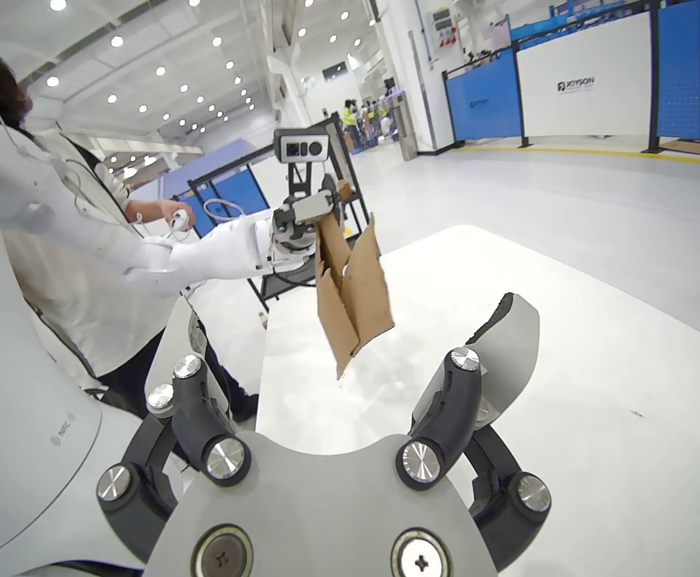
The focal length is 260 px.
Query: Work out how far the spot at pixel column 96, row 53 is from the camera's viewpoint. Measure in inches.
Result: 139.9
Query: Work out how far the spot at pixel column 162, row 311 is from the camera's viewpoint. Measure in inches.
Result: 27.4
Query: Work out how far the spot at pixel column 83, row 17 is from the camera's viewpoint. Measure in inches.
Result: 114.6
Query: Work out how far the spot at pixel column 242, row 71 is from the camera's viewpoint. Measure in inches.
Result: 203.9
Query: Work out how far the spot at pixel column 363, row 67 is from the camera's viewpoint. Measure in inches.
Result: 206.2
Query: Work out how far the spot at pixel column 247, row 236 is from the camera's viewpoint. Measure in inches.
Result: 17.5
